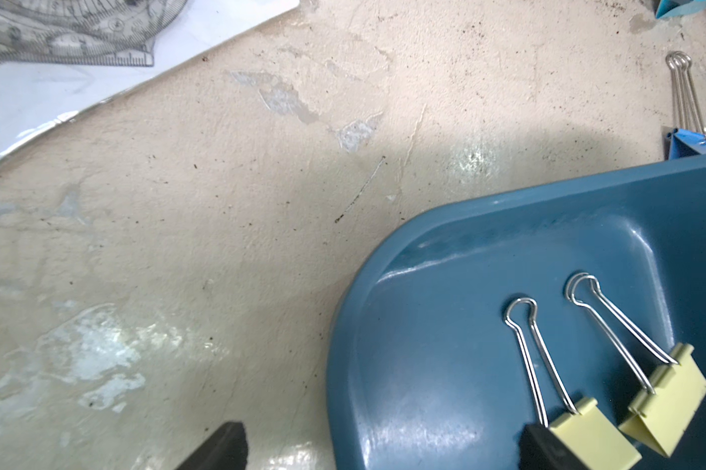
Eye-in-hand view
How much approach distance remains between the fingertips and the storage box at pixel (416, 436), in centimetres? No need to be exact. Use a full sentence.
To be level with the storage box at pixel (416, 436), the gripper must still advance 4 centimetres.
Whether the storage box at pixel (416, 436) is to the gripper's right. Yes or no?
Yes.
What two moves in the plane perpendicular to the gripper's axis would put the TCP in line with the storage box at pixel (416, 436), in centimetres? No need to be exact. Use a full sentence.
The alignment correction needed for the storage box at pixel (416, 436) in gripper coordinates is 1 centimetre to the right and 5 centimetres down.
